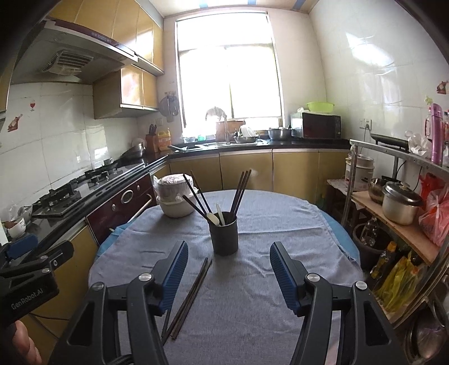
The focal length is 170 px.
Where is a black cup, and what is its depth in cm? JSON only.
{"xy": [225, 236], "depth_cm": 44.2}
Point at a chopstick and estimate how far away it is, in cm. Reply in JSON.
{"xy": [169, 331], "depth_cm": 25.2}
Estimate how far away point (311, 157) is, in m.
1.293
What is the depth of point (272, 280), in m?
0.366
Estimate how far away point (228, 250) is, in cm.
46.3
